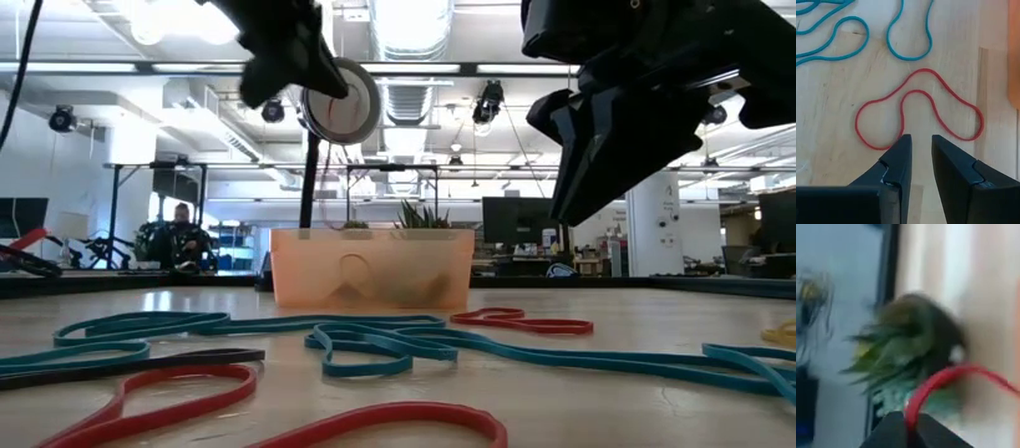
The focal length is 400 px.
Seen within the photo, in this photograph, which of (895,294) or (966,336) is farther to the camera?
(895,294)

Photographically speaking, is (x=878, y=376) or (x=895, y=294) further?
(x=895, y=294)

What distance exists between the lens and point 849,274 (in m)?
2.725

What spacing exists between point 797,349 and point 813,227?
1092mm

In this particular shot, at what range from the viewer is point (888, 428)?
0.093 metres

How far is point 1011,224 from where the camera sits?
1.289 feet

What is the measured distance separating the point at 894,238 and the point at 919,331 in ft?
0.800

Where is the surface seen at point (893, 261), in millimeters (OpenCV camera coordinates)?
(-22, -100, 549)

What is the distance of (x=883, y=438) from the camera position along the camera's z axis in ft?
0.282

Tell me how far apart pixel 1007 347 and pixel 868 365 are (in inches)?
4.91

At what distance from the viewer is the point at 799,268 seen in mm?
3534

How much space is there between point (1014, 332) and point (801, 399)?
8.152 feet

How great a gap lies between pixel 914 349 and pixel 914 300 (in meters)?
0.048

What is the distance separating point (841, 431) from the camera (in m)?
2.353

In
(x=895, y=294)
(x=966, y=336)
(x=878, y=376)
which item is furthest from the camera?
(x=895, y=294)

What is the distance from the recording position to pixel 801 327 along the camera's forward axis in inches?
128.28

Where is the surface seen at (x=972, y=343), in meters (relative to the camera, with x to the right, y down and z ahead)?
(0.061, 0.008, 0.399)

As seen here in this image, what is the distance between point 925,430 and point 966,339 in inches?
12.59

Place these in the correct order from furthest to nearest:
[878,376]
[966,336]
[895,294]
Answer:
1. [895,294]
2. [966,336]
3. [878,376]

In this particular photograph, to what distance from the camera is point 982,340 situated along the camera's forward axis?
0.389 metres

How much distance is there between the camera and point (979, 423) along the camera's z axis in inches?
14.43

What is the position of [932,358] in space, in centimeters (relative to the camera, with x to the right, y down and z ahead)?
(2.1, 2.0, 35.7)
